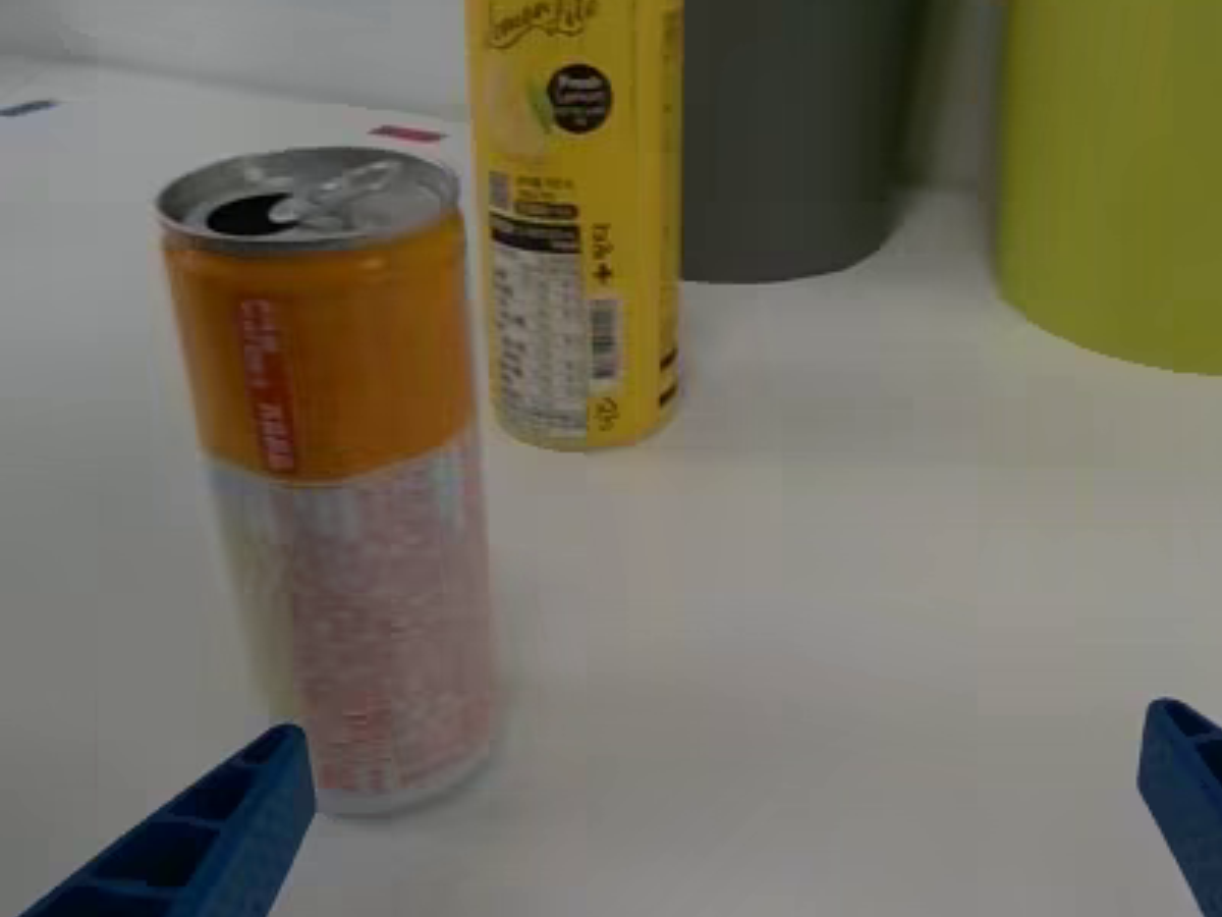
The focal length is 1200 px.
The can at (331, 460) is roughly 4.8 centimetres across.
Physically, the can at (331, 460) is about 13.7 centimetres in length.
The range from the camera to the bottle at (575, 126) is 33.9 centimetres.
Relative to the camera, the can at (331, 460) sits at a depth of 21.1 centimetres.
